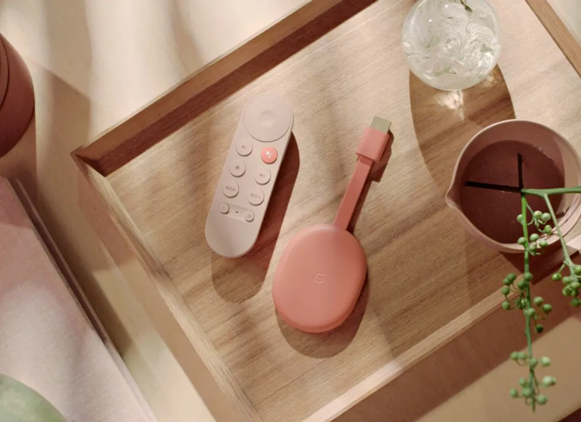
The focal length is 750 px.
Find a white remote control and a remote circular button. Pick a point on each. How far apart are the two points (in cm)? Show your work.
White remote control: at (248, 175), depth ≈ 55.2 cm
Remote circular button: at (267, 118), depth ≈ 55.3 cm
Difference in the image plane ≈ 4.4 cm
Depth difference = 55.3 - 55.2 = 0.1 cm
Distance = √(difference in the image plane² + depth difference²) = √(4.4² + 0.1²) = 4.4 cm
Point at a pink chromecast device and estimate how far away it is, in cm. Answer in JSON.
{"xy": [329, 255], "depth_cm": 54.0}
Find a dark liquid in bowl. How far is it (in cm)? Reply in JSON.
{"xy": [506, 172], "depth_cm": 51.4}
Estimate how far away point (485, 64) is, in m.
0.523
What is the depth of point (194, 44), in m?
0.581
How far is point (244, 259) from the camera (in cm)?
55.3
